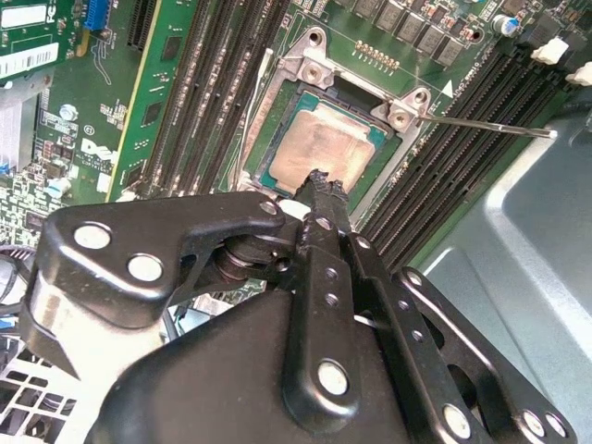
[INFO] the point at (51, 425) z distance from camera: 22.2 cm
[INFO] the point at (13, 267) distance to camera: 23.5 cm
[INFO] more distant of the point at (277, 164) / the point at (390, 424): the point at (277, 164)
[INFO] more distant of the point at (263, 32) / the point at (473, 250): the point at (473, 250)
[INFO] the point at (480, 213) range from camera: 19.9 cm
